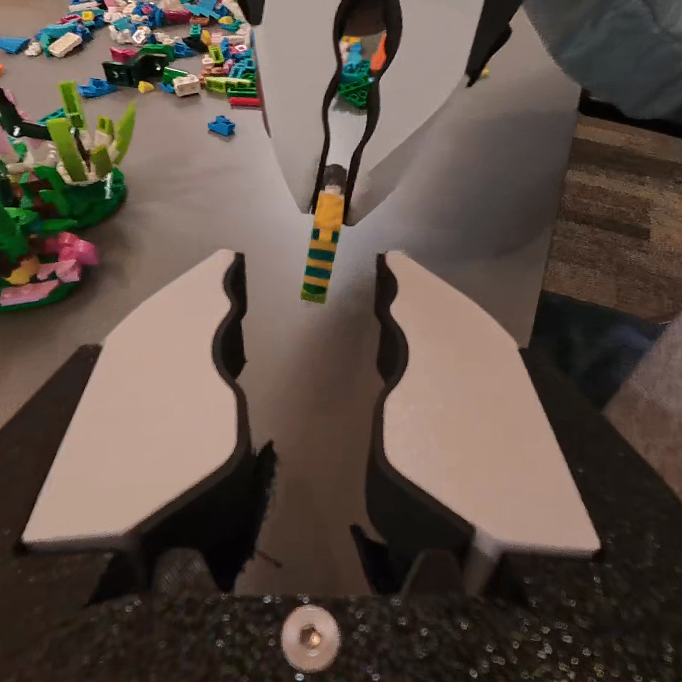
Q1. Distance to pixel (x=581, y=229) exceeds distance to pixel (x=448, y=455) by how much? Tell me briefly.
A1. Behind pixel (x=448, y=455), at a greater camera distance, sits pixel (x=581, y=229), by 127.7 cm.

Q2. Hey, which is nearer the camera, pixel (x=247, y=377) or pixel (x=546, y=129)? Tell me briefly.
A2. Depth-wise, of pixel (x=247, y=377) and pixel (x=546, y=129), the nearer is pixel (x=247, y=377).

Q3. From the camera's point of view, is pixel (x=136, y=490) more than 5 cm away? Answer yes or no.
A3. Yes

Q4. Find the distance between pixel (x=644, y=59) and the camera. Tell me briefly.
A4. The camera sees pixel (x=644, y=59) at a depth of 23.0 cm.

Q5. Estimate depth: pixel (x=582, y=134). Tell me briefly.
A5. From where the picture was taken, pixel (x=582, y=134) is about 163.9 cm away.

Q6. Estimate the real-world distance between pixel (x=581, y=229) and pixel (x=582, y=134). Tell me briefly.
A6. In the real scene, pixel (x=581, y=229) and pixel (x=582, y=134) are separated by 50.0 cm, point to point.

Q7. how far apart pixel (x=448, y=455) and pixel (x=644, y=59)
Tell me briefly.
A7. The vector from pixel (x=448, y=455) to pixel (x=644, y=59) has a length of 24.7 cm.

